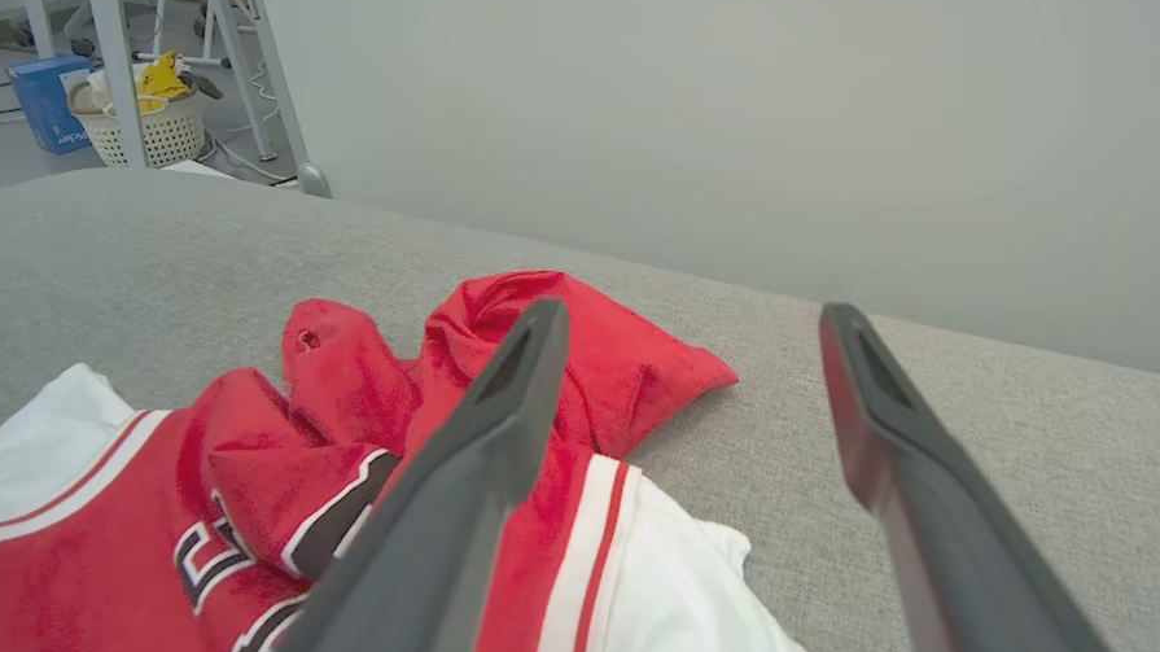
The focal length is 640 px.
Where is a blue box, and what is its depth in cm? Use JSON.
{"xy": [42, 79], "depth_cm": 139.1}
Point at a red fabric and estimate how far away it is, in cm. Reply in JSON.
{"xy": [42, 630], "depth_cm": 18.7}
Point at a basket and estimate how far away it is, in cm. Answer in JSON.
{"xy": [174, 131], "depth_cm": 134.5}
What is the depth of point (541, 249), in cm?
43.9
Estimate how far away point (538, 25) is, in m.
0.59
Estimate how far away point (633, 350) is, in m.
0.27
